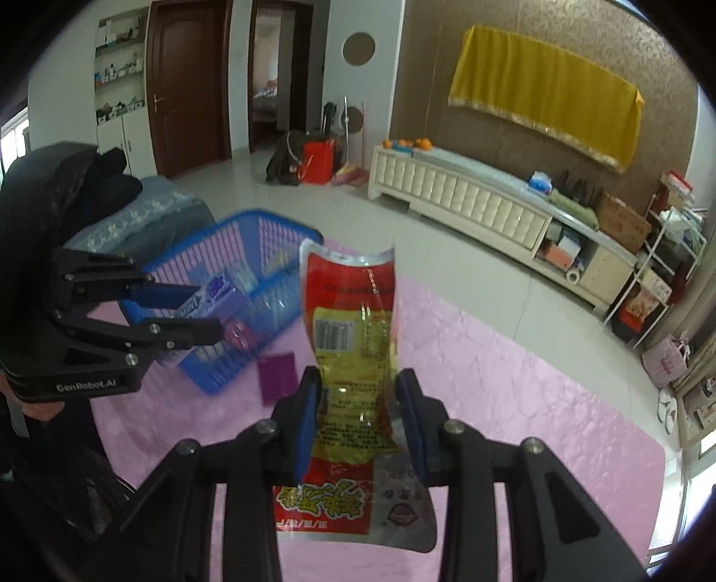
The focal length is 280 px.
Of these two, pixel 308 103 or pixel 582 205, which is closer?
pixel 582 205

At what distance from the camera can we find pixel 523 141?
120.8 cm

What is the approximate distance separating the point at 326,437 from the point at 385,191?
1.753 m

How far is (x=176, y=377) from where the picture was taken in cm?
31.5

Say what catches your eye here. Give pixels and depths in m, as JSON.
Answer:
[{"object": "basket", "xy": [268, 250], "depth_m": 0.433}, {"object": "pink cover", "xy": [514, 403], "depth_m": 0.337}, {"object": "tin", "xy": [210, 291], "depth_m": 0.159}, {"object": "small purple packet", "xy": [278, 376], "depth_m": 0.339}]

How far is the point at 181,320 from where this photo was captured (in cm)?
14.3

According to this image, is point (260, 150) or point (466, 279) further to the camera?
point (260, 150)

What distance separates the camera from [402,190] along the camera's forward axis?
158.2cm

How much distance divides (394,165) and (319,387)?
5.467 feet

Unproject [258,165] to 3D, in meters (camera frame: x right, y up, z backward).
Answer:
(-0.967, 1.322, -2.261)

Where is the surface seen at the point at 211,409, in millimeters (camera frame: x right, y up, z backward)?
(-188, -134, -294)

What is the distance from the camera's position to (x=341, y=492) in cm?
9.1

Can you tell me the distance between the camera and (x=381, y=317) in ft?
0.390

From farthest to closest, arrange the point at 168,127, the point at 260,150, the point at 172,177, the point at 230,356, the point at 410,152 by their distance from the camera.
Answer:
the point at 260,150, the point at 172,177, the point at 168,127, the point at 410,152, the point at 230,356

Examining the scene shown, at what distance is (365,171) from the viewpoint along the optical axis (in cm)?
200.8

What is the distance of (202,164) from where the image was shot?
2330 millimetres

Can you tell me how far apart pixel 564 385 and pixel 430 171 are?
1367mm

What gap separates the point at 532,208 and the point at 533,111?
60.2 cm
